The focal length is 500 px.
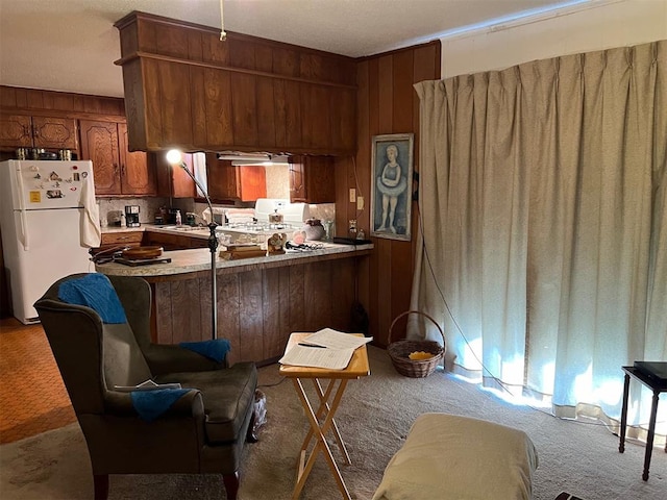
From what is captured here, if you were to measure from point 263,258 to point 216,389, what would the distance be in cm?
136

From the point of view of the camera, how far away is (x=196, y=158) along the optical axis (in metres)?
6.16

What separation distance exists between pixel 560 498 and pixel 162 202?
6350mm

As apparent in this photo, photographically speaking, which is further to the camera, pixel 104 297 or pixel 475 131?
pixel 475 131

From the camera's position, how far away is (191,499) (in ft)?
7.48

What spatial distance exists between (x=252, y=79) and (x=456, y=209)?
1.75 metres

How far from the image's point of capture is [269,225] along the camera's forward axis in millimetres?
5168

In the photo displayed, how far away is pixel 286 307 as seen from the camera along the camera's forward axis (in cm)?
402

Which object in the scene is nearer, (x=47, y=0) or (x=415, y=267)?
(x=47, y=0)

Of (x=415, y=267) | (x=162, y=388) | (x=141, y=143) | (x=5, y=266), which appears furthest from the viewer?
(x=5, y=266)

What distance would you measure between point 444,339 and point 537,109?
1.71 metres

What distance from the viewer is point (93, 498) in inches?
91.4

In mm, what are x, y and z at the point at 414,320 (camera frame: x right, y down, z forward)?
(638, 556, 3930)

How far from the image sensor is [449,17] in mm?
3162

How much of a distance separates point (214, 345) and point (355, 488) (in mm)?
1050

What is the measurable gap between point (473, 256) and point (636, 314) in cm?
107

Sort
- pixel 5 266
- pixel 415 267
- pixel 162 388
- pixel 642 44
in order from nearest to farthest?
pixel 162 388 → pixel 642 44 → pixel 415 267 → pixel 5 266

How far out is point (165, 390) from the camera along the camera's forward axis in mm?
2139

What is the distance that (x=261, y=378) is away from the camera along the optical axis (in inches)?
144

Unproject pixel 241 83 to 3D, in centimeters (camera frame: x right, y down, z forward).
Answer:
(-66, -119, 356)

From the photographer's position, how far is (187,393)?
6.93 ft

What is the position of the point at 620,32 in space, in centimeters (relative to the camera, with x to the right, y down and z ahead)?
(158, -120, 274)

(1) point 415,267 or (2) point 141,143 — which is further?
(1) point 415,267
